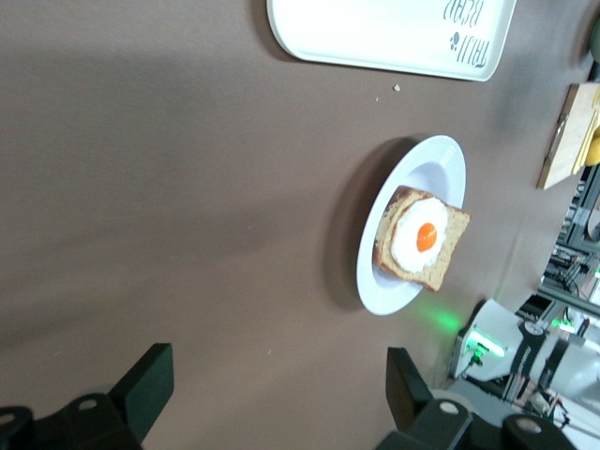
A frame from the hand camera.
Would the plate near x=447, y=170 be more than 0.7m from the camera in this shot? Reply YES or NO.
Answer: NO
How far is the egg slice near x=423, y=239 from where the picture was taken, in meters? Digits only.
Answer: 0.420
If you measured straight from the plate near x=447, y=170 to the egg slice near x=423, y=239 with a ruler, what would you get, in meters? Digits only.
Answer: 0.091
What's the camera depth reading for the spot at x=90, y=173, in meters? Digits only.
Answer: 0.198
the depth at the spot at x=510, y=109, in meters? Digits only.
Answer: 0.591
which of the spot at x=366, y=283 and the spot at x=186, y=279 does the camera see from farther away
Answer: spot at x=366, y=283
